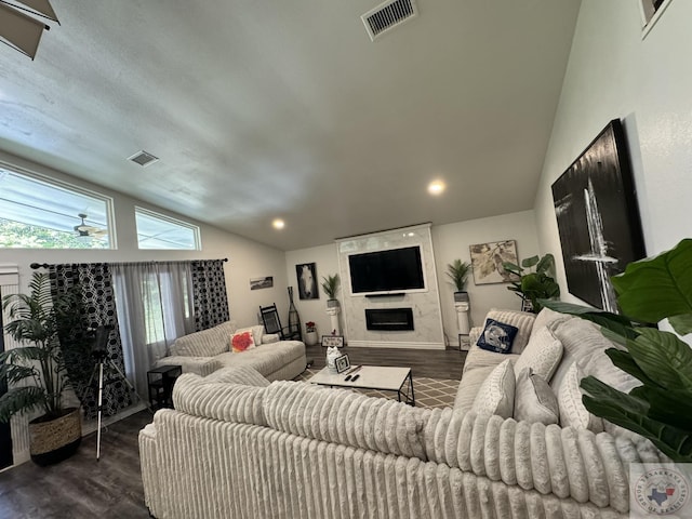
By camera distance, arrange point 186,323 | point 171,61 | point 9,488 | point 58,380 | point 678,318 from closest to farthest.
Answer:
1. point 678,318
2. point 171,61
3. point 9,488
4. point 58,380
5. point 186,323

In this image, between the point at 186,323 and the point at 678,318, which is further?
the point at 186,323

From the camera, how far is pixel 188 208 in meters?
4.37

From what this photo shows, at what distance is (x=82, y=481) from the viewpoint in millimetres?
2332

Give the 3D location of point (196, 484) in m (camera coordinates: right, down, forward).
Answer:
(-0.87, 1.30, 1.62)

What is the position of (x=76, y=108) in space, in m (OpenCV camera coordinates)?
(-2.24, -1.25, 2.33)

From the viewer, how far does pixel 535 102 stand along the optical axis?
2404mm

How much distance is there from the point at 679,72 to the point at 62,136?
14.1 feet

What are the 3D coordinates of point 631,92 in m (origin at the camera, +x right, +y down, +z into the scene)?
(1.26, -0.74, 1.24)

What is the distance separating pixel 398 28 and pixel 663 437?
7.28ft

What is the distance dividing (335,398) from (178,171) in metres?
3.21

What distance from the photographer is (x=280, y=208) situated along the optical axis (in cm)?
445

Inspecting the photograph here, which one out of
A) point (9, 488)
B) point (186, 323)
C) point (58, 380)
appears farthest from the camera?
point (186, 323)

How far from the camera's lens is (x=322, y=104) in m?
2.38

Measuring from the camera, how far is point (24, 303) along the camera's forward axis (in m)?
2.94

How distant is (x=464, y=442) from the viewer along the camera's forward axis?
3.45ft

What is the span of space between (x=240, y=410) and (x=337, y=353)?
1.66 meters

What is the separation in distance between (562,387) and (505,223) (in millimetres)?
4032

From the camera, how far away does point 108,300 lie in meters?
3.54

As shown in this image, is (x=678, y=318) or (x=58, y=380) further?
(x=58, y=380)

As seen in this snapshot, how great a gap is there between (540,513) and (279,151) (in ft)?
10.3

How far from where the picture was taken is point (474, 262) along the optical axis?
16.2ft
